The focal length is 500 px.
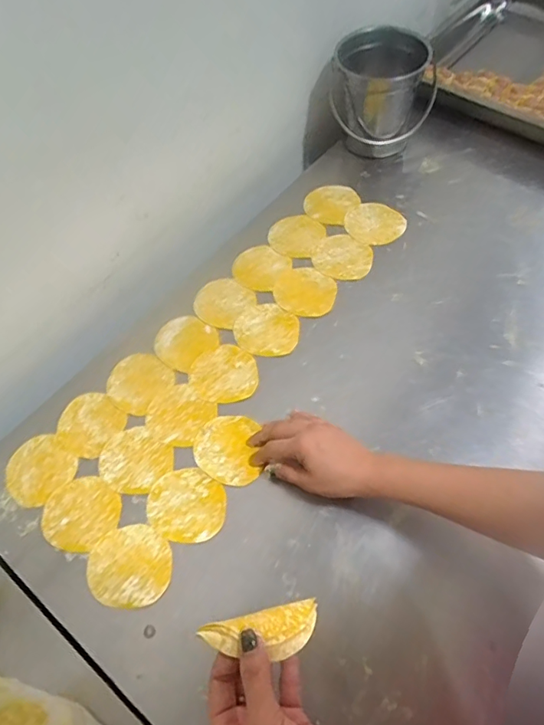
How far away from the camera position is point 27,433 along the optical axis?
64.9 cm

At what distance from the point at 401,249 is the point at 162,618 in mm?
540

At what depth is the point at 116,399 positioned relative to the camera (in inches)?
24.11

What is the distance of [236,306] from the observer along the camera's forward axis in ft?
2.204

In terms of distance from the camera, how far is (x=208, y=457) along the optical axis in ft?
1.861

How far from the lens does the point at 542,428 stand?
54.2 cm

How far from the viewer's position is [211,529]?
0.522 metres

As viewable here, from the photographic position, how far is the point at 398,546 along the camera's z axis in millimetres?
495

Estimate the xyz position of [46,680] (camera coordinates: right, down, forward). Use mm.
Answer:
(-209, 296, 464)

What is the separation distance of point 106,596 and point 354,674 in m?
0.252

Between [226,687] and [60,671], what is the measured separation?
22.0cm

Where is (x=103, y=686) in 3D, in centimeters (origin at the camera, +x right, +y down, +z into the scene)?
(-15.5, 30.0, 45.9)

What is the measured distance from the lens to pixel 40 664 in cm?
47.4

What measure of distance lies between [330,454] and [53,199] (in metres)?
0.466

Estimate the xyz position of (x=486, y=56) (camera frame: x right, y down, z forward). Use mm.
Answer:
(443, -630, 1047)

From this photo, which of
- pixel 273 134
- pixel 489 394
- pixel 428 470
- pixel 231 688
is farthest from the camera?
pixel 273 134

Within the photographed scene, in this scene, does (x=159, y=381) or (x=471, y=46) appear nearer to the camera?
(x=159, y=381)

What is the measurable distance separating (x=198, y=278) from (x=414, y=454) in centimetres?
39.2

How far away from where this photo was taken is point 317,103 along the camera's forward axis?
77.1 cm

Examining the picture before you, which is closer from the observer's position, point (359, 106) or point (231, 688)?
point (231, 688)

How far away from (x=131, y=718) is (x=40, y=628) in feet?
0.414

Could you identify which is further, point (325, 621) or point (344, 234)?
point (344, 234)

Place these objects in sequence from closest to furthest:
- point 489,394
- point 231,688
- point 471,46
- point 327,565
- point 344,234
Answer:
point 231,688 → point 327,565 → point 489,394 → point 344,234 → point 471,46
